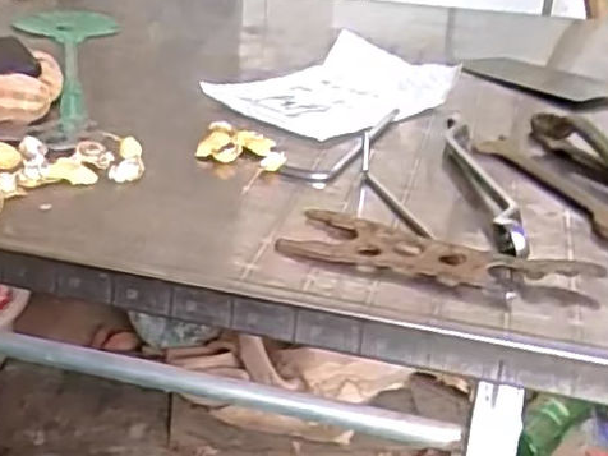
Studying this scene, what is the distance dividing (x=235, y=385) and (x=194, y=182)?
0.13 m

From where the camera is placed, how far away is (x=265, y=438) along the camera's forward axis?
3.605 ft

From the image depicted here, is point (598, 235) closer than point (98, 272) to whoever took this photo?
No

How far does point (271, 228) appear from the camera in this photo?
450mm

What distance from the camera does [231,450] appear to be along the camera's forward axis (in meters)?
1.07

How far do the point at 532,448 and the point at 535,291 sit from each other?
28.01 inches

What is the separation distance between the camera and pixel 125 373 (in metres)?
0.53

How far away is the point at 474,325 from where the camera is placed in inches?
14.76

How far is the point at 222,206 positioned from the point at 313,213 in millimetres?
53

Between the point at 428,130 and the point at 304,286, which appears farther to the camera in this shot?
the point at 428,130

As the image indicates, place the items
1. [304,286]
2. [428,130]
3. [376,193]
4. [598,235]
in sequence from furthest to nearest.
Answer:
[428,130]
[376,193]
[598,235]
[304,286]

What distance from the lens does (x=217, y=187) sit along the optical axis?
0.50m

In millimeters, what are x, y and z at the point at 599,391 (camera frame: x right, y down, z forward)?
(124, 69, 355)

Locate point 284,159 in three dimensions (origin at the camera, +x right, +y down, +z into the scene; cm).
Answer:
(-1.3, -4.4, 52.6)

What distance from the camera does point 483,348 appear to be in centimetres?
36.0

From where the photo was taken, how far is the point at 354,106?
0.62 metres

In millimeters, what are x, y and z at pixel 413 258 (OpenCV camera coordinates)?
(55, 15, 417)

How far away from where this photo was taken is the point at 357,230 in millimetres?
442

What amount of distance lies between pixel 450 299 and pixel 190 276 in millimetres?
124

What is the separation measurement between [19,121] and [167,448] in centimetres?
63.9

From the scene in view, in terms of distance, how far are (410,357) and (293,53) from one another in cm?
49.7

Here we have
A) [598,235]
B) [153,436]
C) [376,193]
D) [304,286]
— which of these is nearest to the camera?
[304,286]
